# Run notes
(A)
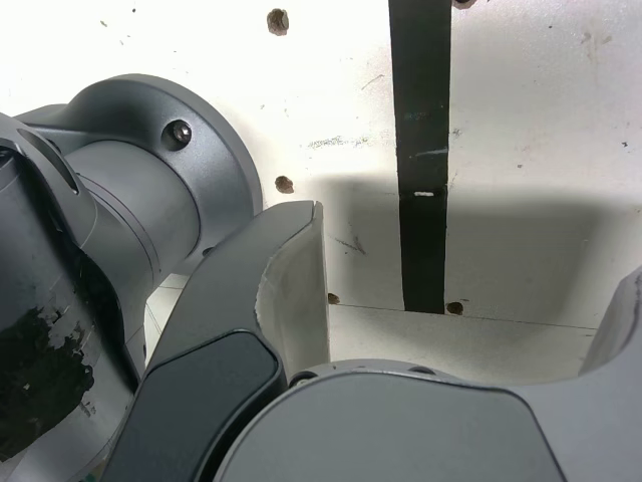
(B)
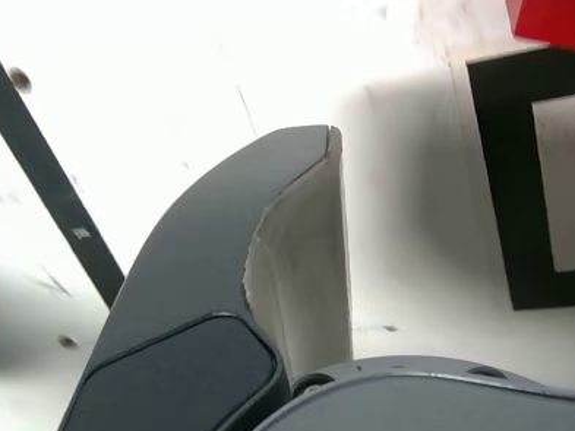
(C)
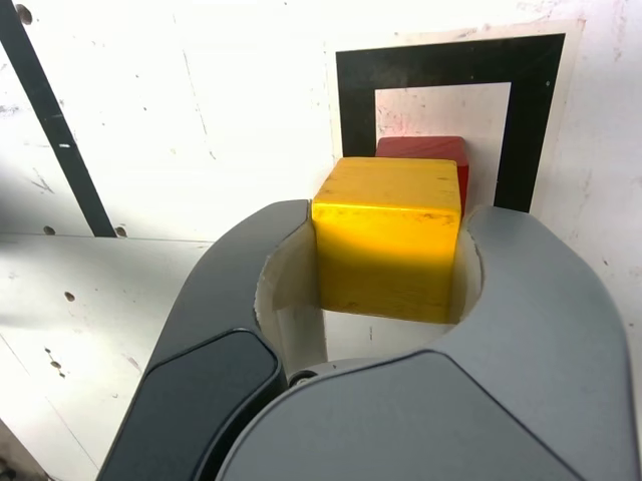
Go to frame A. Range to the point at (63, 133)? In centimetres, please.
16.5
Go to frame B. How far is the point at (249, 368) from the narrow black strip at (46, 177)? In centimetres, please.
21.2
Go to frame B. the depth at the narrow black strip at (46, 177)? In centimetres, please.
25.4
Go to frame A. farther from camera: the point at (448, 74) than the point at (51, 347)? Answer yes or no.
Yes
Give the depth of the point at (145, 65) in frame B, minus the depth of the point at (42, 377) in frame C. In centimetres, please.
-20.8
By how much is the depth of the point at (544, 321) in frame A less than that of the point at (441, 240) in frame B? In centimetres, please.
3.3
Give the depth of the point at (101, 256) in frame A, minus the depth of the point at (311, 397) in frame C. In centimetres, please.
6.9
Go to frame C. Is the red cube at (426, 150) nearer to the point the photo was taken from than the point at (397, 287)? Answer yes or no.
No
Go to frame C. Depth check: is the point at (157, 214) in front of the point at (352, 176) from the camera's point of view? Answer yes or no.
No
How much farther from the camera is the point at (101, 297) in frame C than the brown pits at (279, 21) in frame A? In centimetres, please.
18.0
